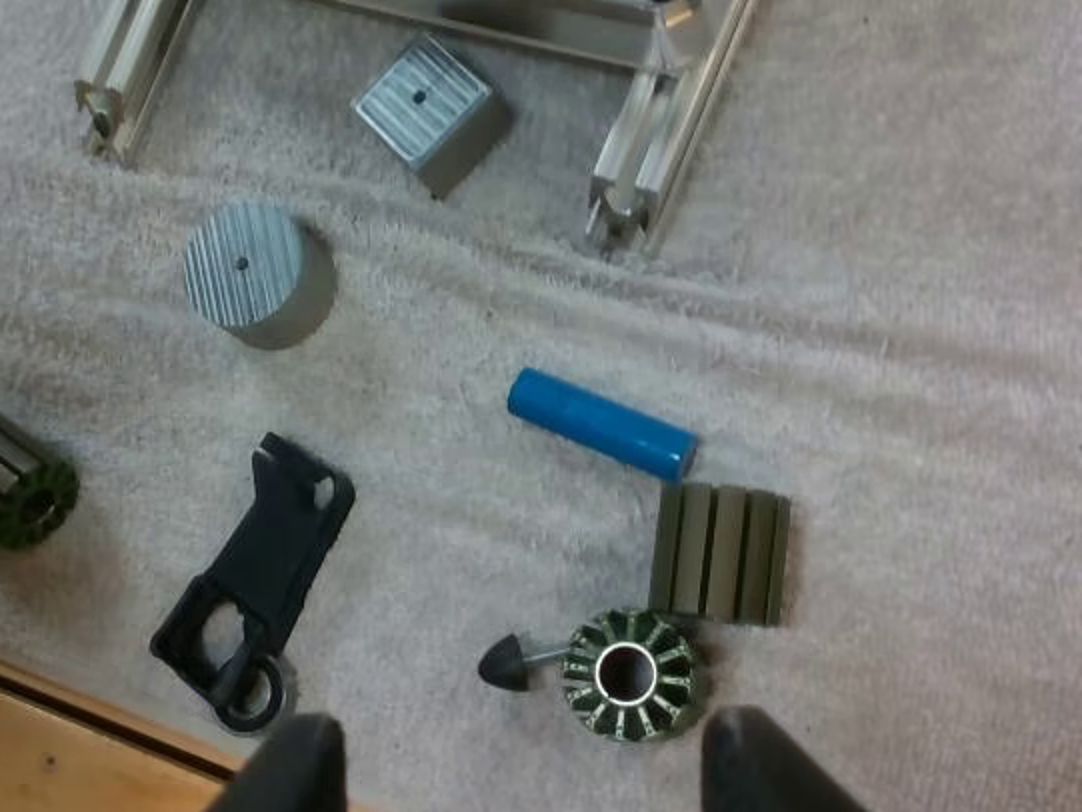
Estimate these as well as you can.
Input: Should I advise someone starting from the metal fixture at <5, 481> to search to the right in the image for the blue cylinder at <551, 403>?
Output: Yes.
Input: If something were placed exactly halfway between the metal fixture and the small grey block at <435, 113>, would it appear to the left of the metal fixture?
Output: No.
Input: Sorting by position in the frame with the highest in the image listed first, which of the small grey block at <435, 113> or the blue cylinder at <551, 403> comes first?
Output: The small grey block.
